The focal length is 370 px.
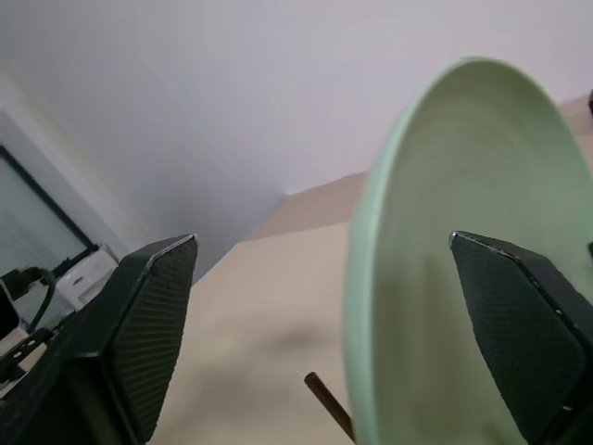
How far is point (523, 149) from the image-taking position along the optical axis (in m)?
0.160

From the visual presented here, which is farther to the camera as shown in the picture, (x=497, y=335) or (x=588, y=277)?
(x=588, y=277)

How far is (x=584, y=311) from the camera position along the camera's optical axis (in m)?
0.062

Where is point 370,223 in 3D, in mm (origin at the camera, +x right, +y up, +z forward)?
(20, 0, 91)

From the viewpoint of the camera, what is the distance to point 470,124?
5.47 inches

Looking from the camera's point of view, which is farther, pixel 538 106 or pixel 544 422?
pixel 538 106

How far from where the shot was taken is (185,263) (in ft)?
0.302

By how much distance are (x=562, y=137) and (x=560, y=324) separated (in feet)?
0.458

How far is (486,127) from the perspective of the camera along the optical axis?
14.5 centimetres

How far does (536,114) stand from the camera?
155 mm

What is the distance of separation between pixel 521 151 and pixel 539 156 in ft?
0.040

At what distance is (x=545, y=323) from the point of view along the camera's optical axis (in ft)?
0.216

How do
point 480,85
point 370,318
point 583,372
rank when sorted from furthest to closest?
point 480,85, point 370,318, point 583,372

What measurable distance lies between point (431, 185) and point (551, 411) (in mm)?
77

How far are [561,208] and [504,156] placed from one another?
0.043 meters

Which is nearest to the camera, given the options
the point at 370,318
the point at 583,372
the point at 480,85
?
the point at 583,372

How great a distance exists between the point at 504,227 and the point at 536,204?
2.7cm

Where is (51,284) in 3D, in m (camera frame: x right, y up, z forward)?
(-0.192, -0.048, 0.291)

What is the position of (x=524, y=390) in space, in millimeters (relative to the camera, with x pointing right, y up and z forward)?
(47, -33, 72)

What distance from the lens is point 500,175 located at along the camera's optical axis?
156 mm

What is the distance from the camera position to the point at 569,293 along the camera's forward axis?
0.066 metres

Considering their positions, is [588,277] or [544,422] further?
[588,277]
